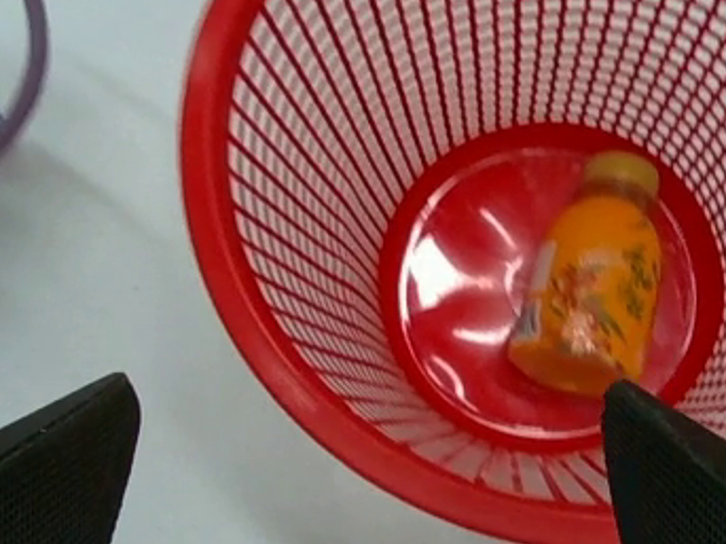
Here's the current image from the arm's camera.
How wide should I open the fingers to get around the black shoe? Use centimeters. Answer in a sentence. I can't find the black shoe in this picture.
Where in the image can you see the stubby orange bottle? (587, 291)
